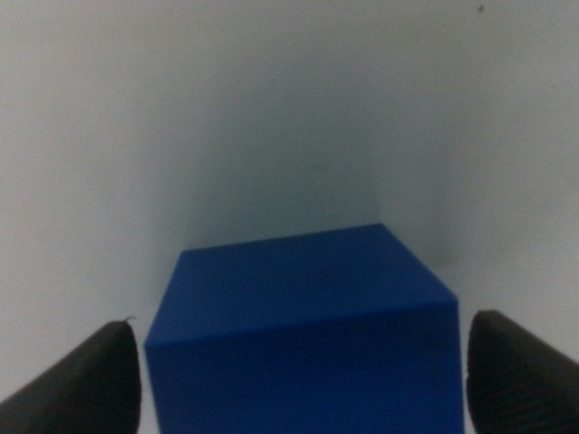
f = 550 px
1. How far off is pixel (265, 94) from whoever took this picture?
5.2 inches
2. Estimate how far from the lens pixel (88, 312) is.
5.5 inches
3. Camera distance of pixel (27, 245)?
5.3 inches
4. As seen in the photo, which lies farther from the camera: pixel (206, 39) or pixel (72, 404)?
pixel (206, 39)
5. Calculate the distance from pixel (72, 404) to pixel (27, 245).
2.3 inches
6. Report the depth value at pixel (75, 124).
5.1 inches
